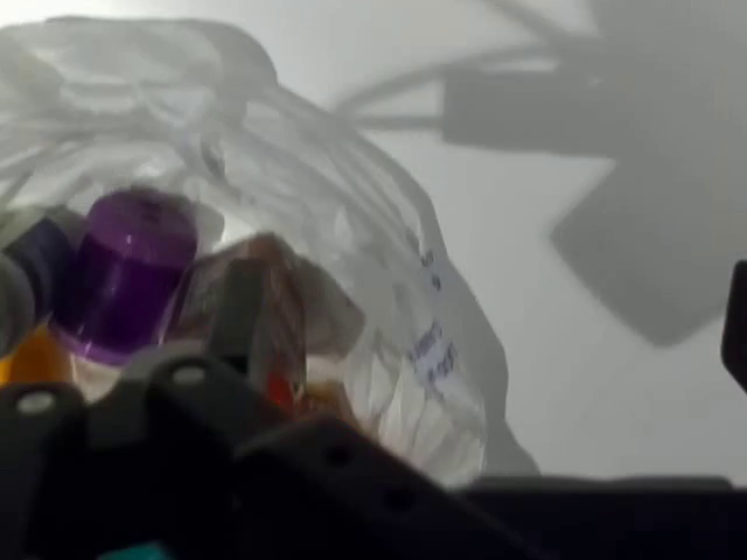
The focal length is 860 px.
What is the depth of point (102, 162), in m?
0.344
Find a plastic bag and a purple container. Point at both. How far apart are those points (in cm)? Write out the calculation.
Plastic bag: at (99, 106), depth ≈ 30.7 cm
Purple container: at (116, 310), depth ≈ 34.0 cm
Offset across the image ≈ 7.9 cm
Depth offset = 34.0 - 30.7 = 3.3 cm
Straight-line distance = √(offset across the image² + depth offset²) = √(7.9² + 3.3²) = 8.6 cm
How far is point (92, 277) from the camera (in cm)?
34.2
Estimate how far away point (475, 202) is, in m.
0.383
